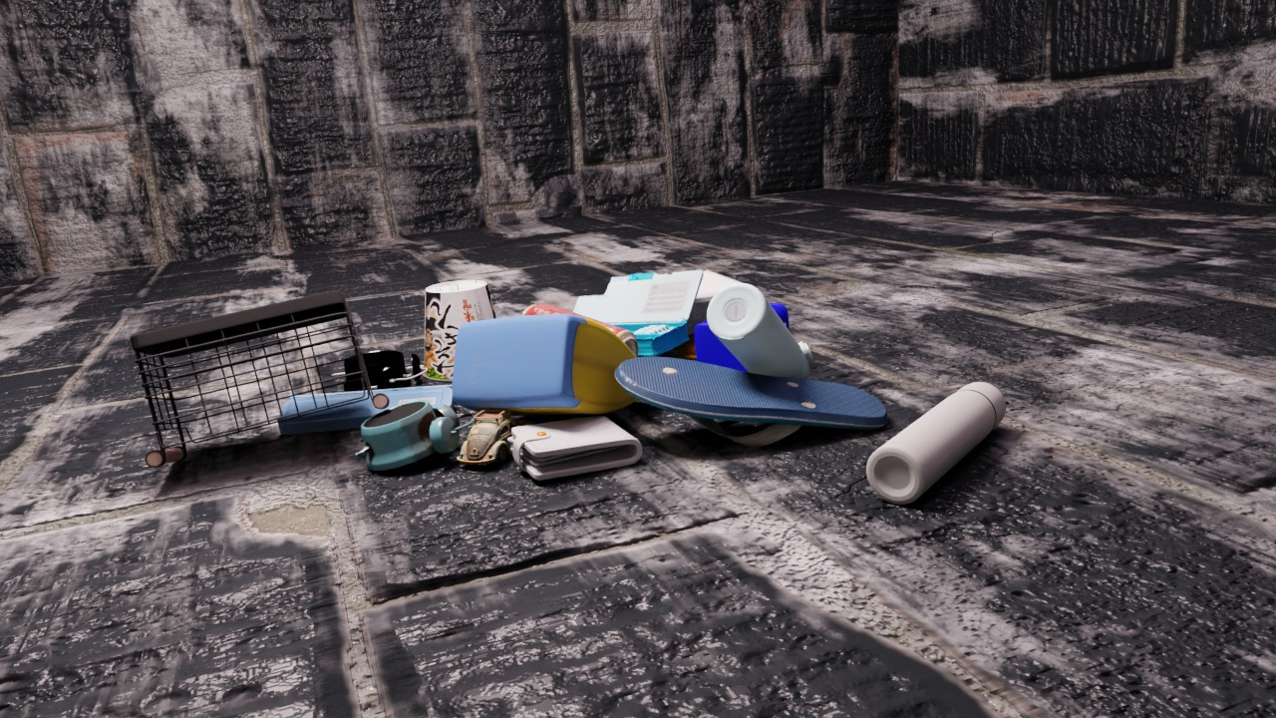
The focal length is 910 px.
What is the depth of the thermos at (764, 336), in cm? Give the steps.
Edges: (726, 287), (804, 378)
Actual size across the view ≈ 13.5 cm
Size in the image = √((804 - 726)² + (378 - 287)²) = 120 px
Distance from the camera = focal length × actual size / size in the image = 910 × 13.5 / 120 = 102.4 cm
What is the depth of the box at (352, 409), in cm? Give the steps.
Edges: (281, 416), (452, 400)
Actual size across the view ≈ 21.3 cm
Size in the image = √((452 - 281)² + (416 - 400)²) = 172 px
Distance from the camera = focal length × actual size / size in the image = 910 × 21.3 / 172 = 112.7 cm
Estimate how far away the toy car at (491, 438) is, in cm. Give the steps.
Edges: (501, 410), (478, 466)
Actual size across the view ≈ 6.3 cm
Size in the image = √((501 - 478)² + (466 - 410)²) = 61 px
Distance from the camera = focal length × actual size / size in the image = 910 × 6.3 / 61 = 94.0 cm
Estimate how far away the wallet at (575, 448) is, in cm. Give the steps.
Edges: (513, 458), (640, 441)
Actual size across the view ≈ 13.2 cm
Size in the image = √((640 - 513)² + (458 - 441)²) = 128 px
Distance from the camera = focal length × actual size / size in the image = 910 × 13.2 / 128 = 93.8 cm
